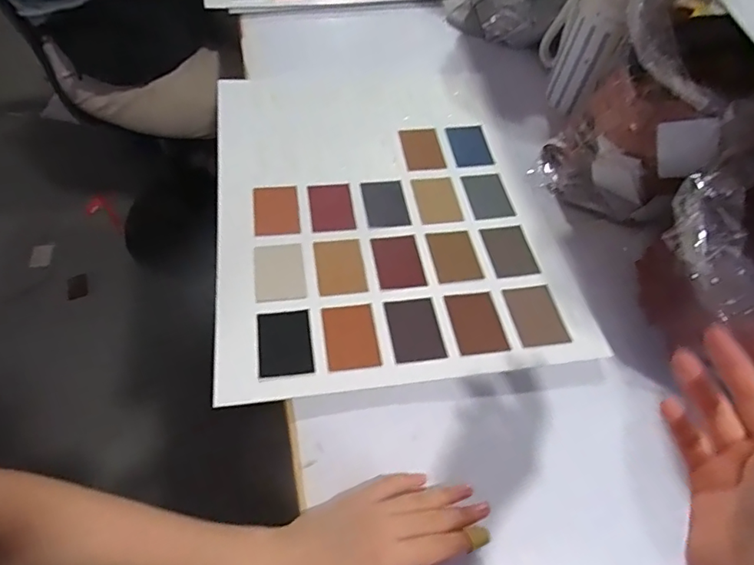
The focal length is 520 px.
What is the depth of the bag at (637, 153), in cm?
52.7
